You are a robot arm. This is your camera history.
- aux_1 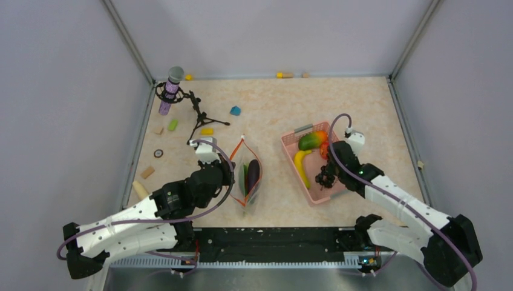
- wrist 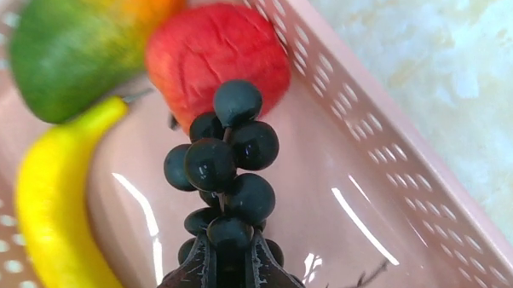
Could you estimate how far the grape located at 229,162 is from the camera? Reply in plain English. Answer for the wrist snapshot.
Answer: The distance from the camera to the grape located at 229,162 is 4.8 inches.
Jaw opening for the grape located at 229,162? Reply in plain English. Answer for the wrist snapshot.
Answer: Edge to edge, the grape located at 229,162 spans 0.7 inches.
